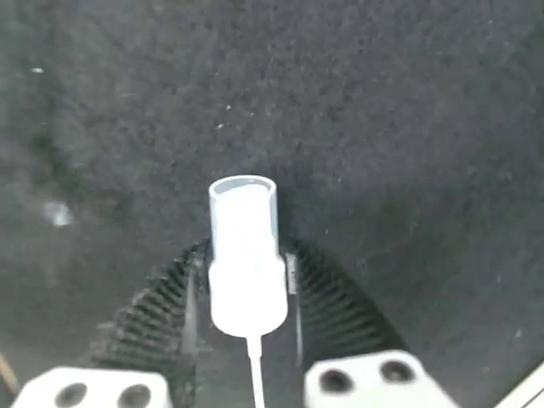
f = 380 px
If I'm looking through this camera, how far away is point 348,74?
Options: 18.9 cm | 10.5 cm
10.5 cm
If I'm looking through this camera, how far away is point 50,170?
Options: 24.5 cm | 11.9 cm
11.9 cm
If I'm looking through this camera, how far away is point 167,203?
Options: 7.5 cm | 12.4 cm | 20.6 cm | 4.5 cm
12.4 cm
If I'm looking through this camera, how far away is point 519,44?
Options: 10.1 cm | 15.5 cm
10.1 cm
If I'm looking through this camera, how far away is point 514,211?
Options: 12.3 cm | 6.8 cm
12.3 cm
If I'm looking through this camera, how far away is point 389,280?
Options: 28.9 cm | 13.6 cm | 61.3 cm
13.6 cm
